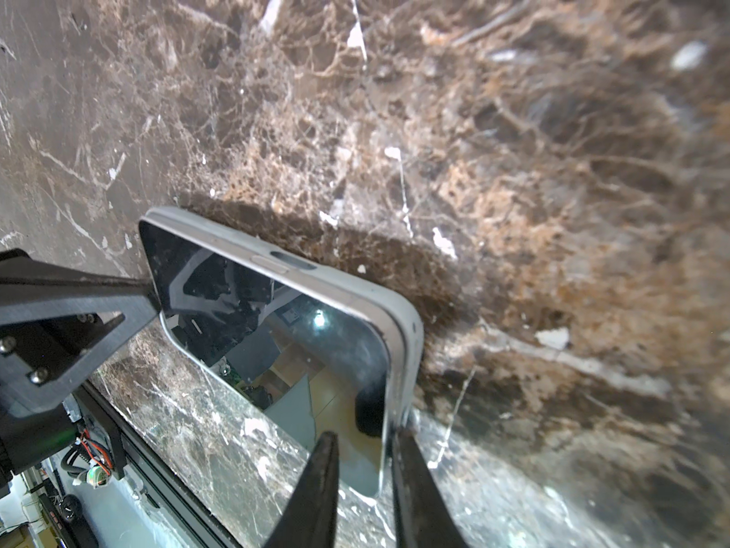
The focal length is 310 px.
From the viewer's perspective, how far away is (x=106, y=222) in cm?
20.9

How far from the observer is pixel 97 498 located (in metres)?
0.468

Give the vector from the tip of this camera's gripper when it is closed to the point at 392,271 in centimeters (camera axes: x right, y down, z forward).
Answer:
(1.0, -5.1, 0.4)

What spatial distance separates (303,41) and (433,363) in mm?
104

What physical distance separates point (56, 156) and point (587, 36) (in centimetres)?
32.2

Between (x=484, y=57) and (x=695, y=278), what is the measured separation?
63mm

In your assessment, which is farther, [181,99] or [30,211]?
[30,211]

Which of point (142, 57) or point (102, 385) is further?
point (102, 385)

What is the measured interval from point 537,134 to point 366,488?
118mm

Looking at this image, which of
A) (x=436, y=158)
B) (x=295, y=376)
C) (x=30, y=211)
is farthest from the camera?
(x=30, y=211)

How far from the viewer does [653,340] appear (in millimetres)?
68

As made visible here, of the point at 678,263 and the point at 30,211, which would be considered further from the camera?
the point at 30,211

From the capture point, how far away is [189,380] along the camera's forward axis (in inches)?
7.90

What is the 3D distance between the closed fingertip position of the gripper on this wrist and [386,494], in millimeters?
48

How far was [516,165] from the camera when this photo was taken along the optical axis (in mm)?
73

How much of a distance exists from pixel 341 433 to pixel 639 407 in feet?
0.284

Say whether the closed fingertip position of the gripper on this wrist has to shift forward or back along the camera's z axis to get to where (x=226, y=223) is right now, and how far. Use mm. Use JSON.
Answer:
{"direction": "forward", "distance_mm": 44}

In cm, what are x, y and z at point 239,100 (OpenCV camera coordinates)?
(-4.7, -6.1, 11.6)

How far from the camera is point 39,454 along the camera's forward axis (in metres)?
0.323

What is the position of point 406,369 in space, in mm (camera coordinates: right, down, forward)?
(13, 27, 93)

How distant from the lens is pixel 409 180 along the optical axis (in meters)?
0.088

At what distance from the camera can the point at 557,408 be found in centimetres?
8.2

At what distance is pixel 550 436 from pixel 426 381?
36mm

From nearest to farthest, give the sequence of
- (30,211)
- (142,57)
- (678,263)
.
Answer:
(678,263) < (142,57) < (30,211)

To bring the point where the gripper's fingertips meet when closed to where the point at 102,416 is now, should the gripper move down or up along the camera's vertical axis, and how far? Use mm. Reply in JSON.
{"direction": "down", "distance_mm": 89}

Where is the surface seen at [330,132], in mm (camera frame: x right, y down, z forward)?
(-11, -43, 98)

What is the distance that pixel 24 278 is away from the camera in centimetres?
15.5
